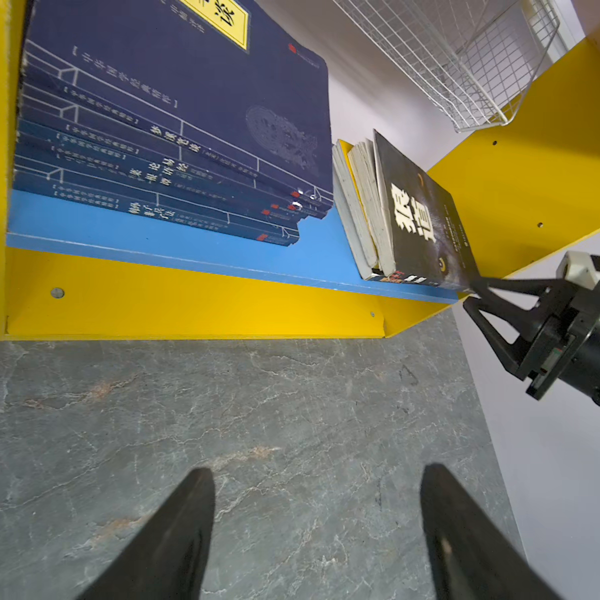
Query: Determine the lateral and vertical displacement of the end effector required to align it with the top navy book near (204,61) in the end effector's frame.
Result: 2.5 in left, then 4.5 in up
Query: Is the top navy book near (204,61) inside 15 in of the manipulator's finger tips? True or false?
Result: true
